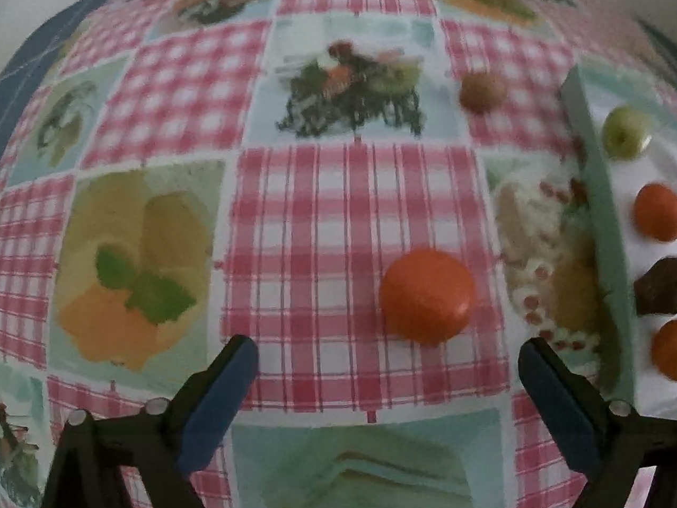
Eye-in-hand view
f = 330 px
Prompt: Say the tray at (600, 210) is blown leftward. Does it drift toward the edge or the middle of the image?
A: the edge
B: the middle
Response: B

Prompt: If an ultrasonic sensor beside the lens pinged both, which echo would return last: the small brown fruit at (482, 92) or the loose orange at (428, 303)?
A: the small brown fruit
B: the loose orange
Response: A

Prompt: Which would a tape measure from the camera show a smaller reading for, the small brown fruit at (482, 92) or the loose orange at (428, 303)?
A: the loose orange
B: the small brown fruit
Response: A

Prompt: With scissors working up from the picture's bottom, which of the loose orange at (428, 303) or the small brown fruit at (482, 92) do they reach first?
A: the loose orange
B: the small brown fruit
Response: A

